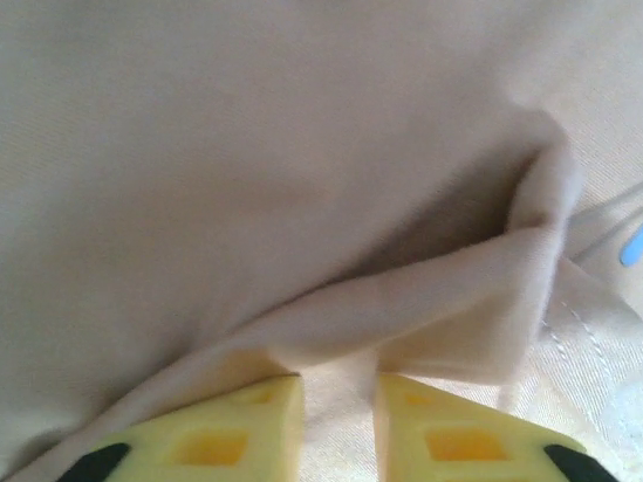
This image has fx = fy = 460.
<question>How far should the hand move laterally to line up with the cloth at pixel [451, 309]?</question>
<answer>0.8 inches to the right</answer>
<question>To aim the TCP right at the cloth at pixel [451, 309], is that up or down in the image?</question>
<answer>up</answer>
